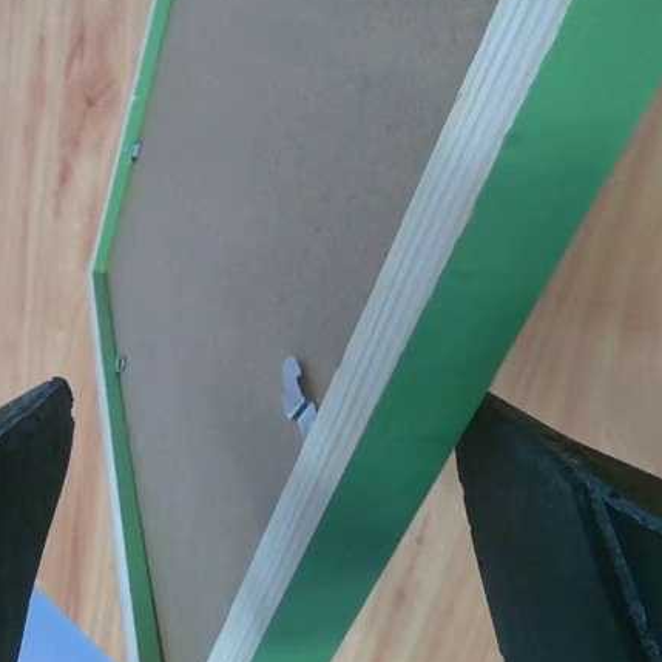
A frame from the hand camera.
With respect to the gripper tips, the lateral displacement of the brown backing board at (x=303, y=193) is 1.0 cm to the right.
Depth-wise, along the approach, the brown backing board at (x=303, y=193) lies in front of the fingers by 4.2 cm.
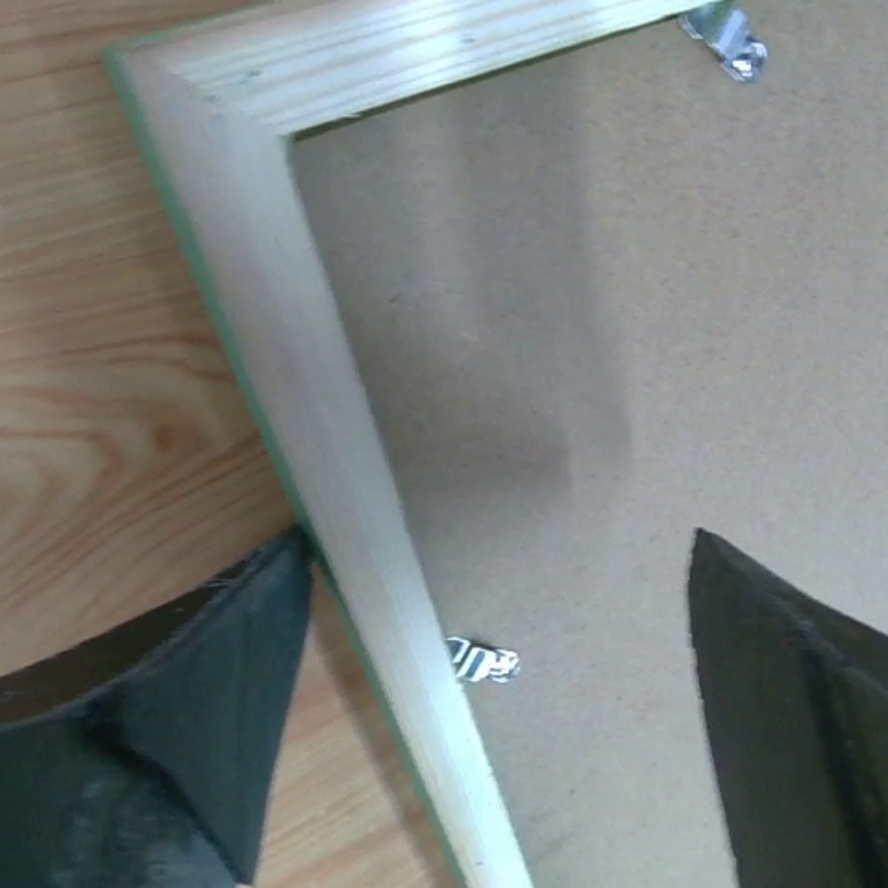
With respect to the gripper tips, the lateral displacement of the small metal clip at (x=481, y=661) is 0.4 cm to the left.
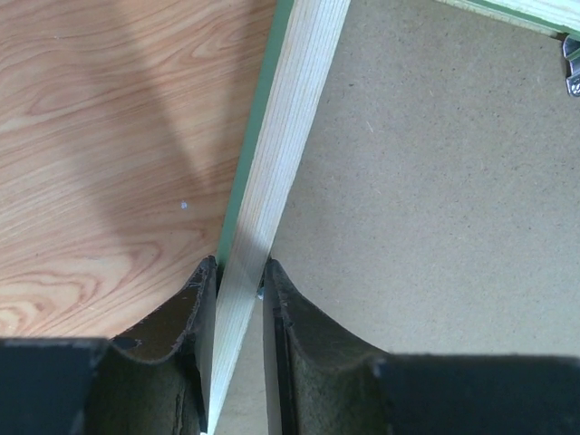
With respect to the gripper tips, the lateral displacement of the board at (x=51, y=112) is 5.9 cm to the left.
